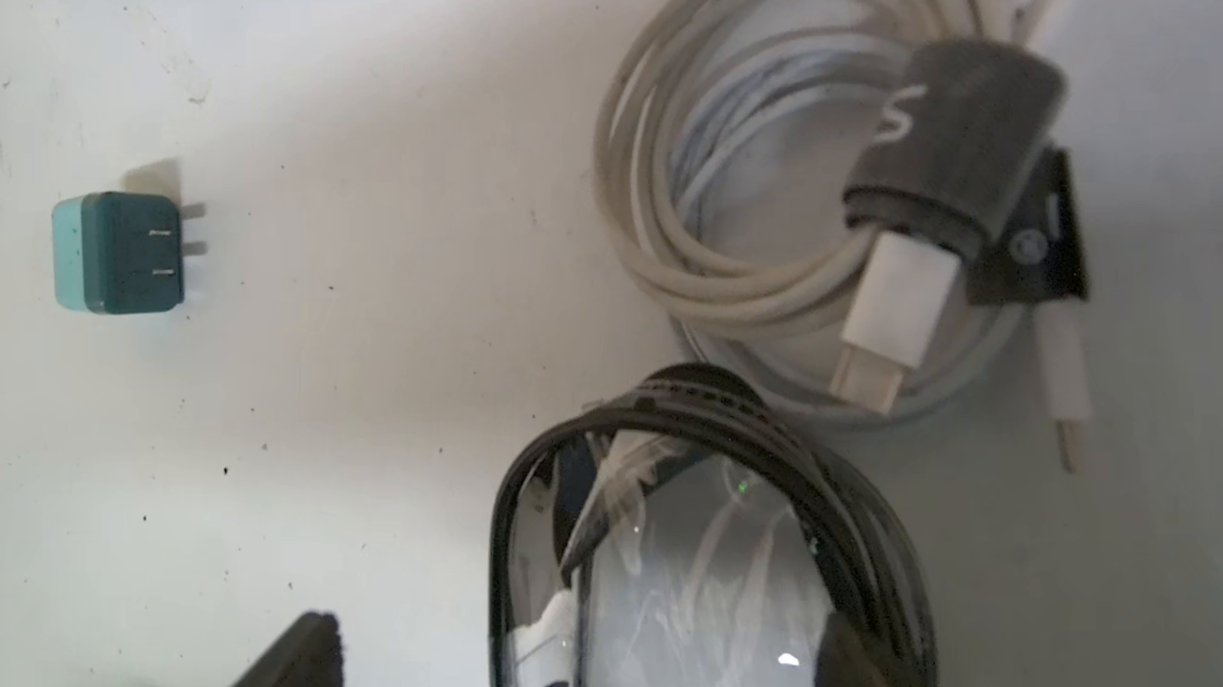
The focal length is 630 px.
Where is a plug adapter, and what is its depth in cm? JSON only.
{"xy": [121, 253], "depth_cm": 22.1}
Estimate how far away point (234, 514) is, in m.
0.23
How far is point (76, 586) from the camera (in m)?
0.30
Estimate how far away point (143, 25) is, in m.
0.24
